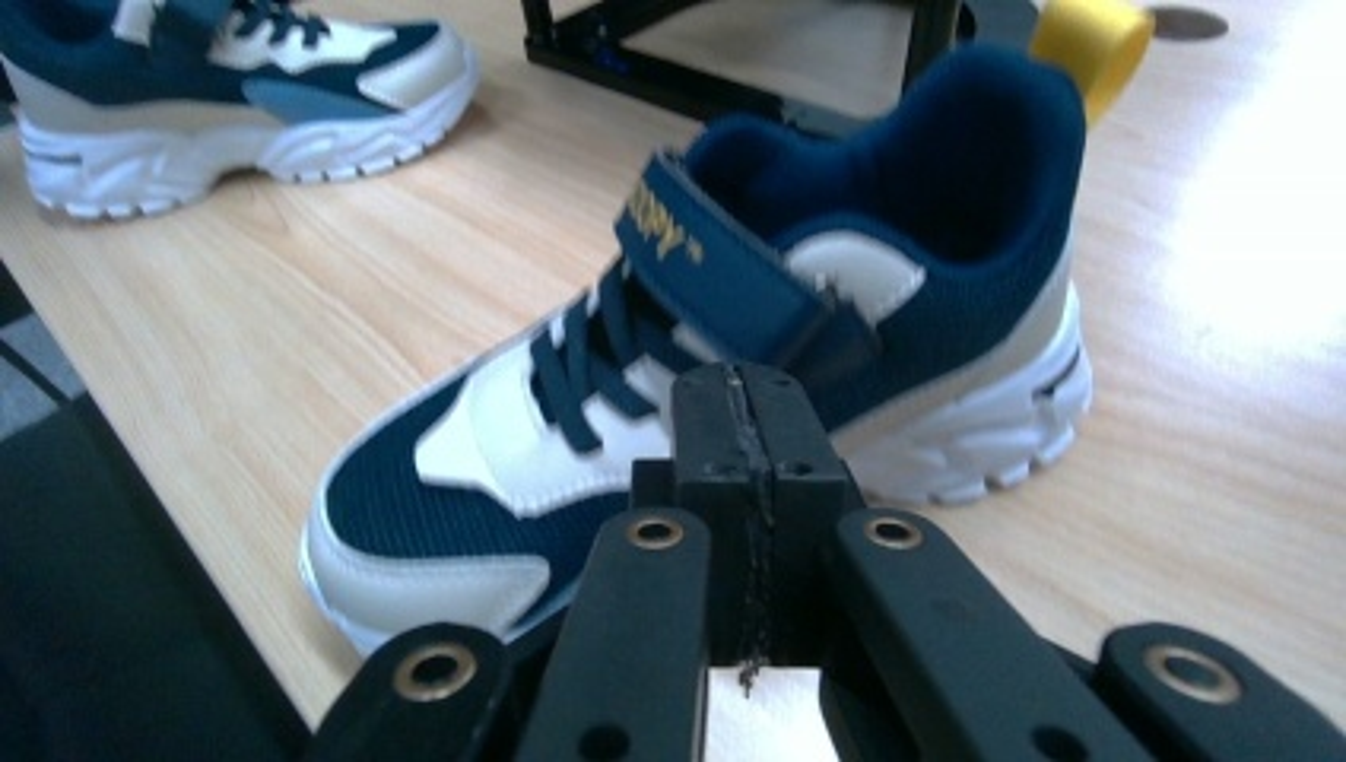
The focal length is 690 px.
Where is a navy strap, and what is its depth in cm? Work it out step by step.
Location: (709, 268)
Edge pixels: (671, 313), (747, 232)
Span in the image = √((747 − 671)² + (313 − 232)²) = 111 px
Physical span ≈ 2.1 cm
Depth = focal length × physical span / span in the image = 690 × 2.1 / 111 = 13.1 cm
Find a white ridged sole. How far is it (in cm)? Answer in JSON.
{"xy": [119, 176], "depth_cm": 33.0}
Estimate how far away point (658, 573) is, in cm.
6.2
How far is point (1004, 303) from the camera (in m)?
0.150
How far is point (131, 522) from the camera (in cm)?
30.2
